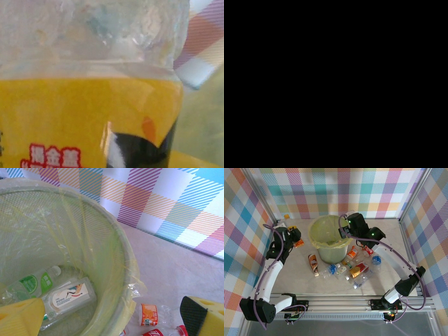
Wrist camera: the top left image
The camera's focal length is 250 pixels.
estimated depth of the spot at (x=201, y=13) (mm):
529
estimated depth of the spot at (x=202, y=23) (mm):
547
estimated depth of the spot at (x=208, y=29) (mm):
561
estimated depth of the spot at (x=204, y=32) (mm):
568
